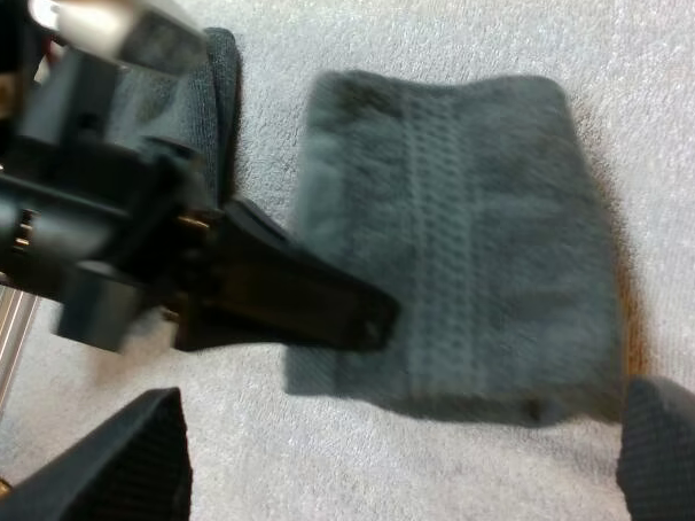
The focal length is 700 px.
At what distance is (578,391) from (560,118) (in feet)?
0.421

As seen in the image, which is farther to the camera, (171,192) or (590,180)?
(590,180)

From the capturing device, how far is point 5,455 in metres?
0.549

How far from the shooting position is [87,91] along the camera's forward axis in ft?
0.874

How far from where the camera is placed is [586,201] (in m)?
0.308

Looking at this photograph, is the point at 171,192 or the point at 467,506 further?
the point at 467,506

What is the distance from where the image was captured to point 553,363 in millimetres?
279

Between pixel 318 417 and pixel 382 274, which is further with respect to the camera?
pixel 318 417

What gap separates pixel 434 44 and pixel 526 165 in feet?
0.459

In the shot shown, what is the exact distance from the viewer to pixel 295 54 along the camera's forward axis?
486mm

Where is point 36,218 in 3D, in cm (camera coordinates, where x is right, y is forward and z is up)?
(-10.8, 24.6, 1.4)

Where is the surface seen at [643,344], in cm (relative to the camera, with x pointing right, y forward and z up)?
(12.7, 29.9, -3.6)

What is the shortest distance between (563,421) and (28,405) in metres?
0.423

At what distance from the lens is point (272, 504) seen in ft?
1.273

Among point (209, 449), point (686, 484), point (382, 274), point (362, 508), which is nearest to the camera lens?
point (686, 484)

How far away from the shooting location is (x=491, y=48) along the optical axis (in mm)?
393

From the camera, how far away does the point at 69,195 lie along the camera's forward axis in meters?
0.248

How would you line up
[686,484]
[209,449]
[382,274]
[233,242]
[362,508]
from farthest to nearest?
1. [209,449]
2. [362,508]
3. [382,274]
4. [233,242]
5. [686,484]

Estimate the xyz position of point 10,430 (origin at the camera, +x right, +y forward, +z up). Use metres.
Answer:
(-0.263, 0.553, -0.133)

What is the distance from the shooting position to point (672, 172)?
0.314 metres

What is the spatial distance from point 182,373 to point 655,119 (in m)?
0.316

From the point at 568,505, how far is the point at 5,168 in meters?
0.259

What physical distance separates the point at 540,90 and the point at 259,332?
0.184 m
